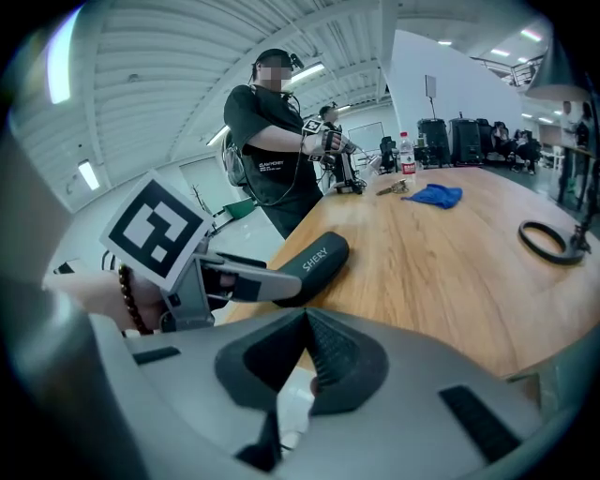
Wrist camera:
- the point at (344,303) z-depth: 18.9 cm
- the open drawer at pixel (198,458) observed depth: Not in this picture
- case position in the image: (314,263)
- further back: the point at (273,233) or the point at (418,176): The point at (273,233)
